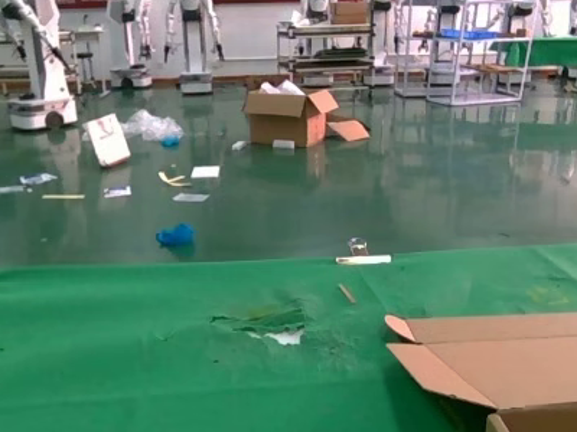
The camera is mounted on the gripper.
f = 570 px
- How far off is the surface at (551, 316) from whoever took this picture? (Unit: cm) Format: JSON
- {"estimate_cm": 64.2}
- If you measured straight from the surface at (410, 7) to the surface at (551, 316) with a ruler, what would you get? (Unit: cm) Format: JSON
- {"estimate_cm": 534.7}
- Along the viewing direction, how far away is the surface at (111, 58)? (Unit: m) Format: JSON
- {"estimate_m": 5.790}
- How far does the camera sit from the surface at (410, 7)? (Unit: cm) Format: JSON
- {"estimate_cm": 548.3}
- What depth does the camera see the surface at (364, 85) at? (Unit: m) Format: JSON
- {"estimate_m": 5.899}
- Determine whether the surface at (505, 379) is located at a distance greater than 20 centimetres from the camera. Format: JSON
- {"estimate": true}
